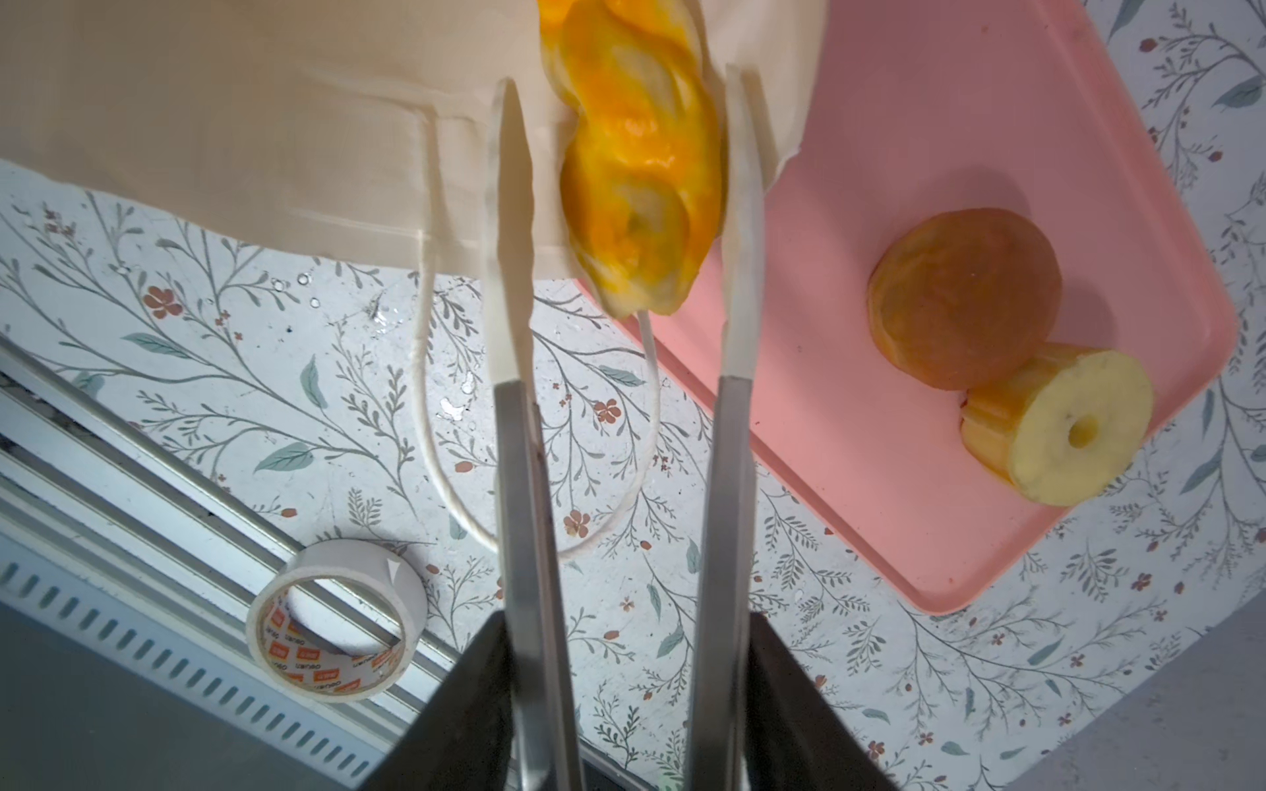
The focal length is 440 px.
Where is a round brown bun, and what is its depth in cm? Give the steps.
Pixel: (964, 289)
Edge pixels: (939, 214), (989, 381)
Apparent span = √((989 - 939)² + (381 - 214)²) = 174 px
True span ≈ 8.8 cm
Distance = focal length · true span / apparent span = 440 · 8.8 / 174 = 22.3 cm
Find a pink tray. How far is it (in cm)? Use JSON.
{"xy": [973, 105], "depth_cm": 24.0}
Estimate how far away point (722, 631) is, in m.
0.077
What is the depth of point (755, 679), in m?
0.079
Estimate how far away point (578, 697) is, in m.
0.323
